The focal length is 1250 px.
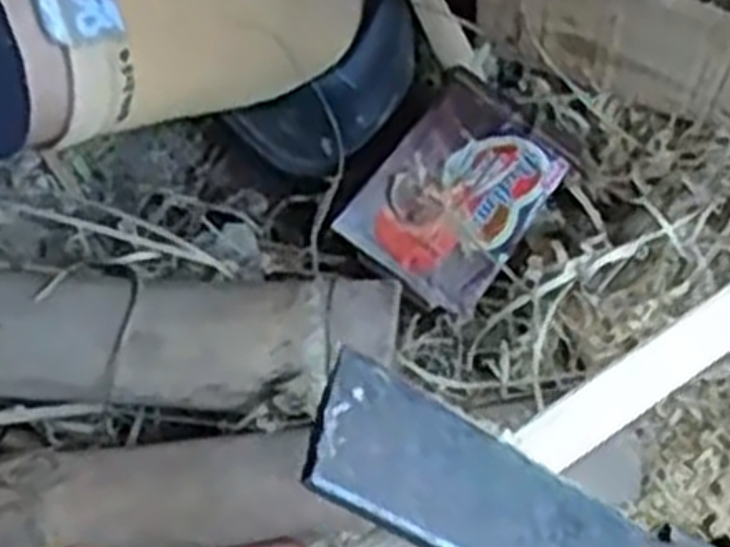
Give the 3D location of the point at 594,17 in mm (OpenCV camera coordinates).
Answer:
(92, -102, 501)

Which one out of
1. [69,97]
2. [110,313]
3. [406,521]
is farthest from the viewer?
[110,313]

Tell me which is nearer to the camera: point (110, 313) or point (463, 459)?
point (463, 459)

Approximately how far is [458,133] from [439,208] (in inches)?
1.31

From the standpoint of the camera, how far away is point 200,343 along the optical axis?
0.50 m

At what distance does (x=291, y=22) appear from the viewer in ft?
1.61

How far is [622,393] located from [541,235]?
23.6cm

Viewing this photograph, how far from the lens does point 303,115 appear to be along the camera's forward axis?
0.54m

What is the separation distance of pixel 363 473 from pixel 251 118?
319 millimetres

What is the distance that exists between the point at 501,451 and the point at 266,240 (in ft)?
0.96

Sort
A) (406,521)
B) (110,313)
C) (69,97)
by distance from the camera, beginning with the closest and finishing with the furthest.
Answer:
(406,521), (69,97), (110,313)

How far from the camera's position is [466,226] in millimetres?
518

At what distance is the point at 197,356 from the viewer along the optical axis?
503mm

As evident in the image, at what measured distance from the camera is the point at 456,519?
0.840 feet

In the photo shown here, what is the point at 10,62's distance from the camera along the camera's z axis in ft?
1.39

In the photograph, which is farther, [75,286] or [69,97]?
[75,286]

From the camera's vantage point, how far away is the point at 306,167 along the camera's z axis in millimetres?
552

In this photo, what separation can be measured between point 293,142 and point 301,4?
7.1 centimetres

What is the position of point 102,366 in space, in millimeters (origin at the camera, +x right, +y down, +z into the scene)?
(-103, 37, 499)

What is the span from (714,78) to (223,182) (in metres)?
0.23

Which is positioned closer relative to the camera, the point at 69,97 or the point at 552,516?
the point at 552,516

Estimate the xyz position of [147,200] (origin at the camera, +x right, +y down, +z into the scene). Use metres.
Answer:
(-0.099, -0.033, 0.582)

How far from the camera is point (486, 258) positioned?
51.9cm
